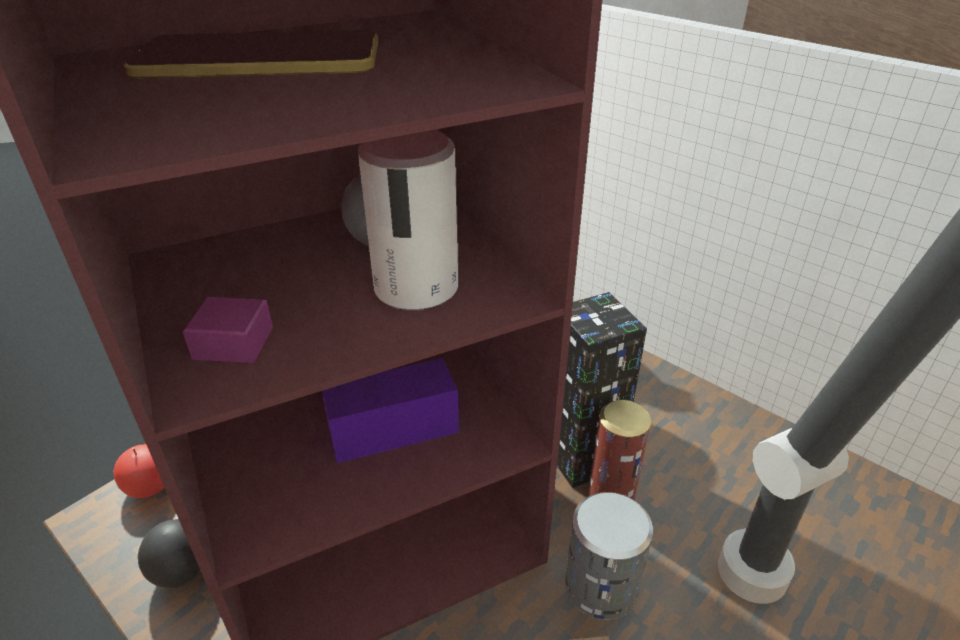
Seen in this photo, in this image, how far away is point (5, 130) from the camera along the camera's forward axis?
3.63 m

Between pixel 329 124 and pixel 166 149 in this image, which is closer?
pixel 166 149

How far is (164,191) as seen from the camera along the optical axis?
22.31 inches

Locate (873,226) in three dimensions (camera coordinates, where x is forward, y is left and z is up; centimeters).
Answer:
(70.9, -41.0, 9.7)

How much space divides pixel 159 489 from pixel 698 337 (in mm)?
703

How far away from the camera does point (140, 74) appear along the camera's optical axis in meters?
0.44

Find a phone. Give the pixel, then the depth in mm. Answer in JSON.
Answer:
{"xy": [254, 54], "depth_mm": 454}

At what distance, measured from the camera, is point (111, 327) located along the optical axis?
0.37 meters

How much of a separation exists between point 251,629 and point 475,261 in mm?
420

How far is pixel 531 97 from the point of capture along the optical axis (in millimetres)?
410

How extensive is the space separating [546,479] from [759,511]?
0.666 ft

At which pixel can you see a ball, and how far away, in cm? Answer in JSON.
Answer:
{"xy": [167, 556], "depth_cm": 66.4}

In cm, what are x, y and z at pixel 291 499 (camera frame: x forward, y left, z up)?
(57.9, 16.0, -15.3)

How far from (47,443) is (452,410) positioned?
180.0 cm

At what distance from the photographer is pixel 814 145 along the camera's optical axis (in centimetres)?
71.2

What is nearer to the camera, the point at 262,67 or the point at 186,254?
the point at 262,67

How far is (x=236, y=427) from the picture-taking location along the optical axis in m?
0.65

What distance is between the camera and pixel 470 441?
2.071ft

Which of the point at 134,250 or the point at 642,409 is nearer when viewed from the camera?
the point at 134,250
